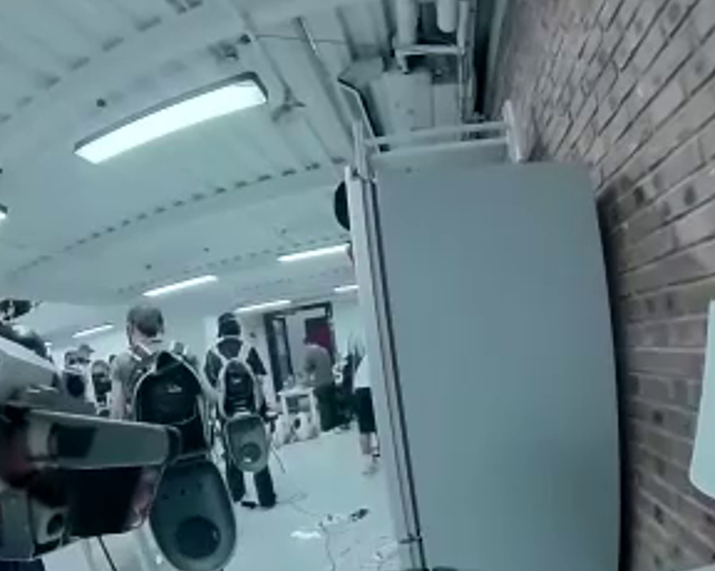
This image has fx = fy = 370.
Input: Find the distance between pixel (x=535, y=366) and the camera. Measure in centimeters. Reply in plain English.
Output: The estimated depth of pixel (x=535, y=366) from the camera is 72.6 cm.
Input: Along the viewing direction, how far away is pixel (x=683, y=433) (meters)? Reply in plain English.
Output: The distance between the lens and pixel (x=683, y=433) is 0.499 m.
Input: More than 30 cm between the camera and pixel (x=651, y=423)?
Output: Yes
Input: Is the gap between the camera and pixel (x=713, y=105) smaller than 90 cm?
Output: Yes
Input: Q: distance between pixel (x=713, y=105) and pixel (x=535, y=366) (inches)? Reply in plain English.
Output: The segment joining pixel (x=713, y=105) and pixel (x=535, y=366) has a length of 23.1 in.
